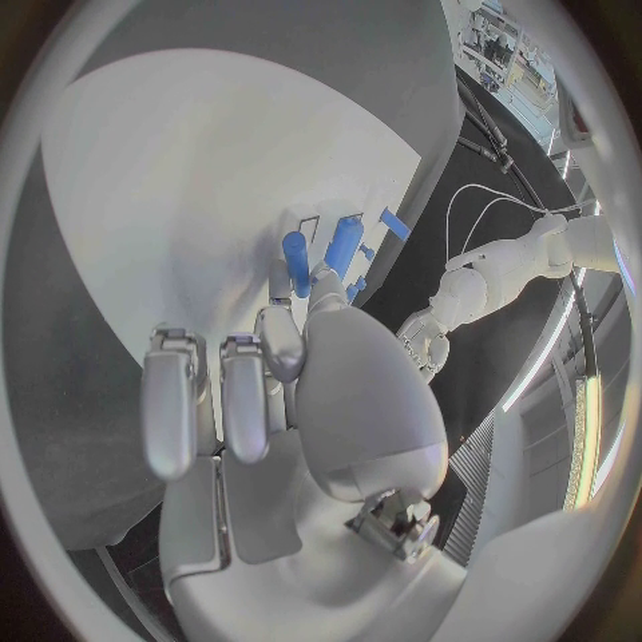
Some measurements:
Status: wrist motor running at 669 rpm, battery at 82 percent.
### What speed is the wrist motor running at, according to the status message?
669 rpm

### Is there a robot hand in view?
Yes, a robot hand is in view.

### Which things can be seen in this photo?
A grey robot hand, a white robot arm, blue pieces, a pale panel and cables

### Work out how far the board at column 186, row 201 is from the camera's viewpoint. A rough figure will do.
6 cm

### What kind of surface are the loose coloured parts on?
A smooth, pale panel

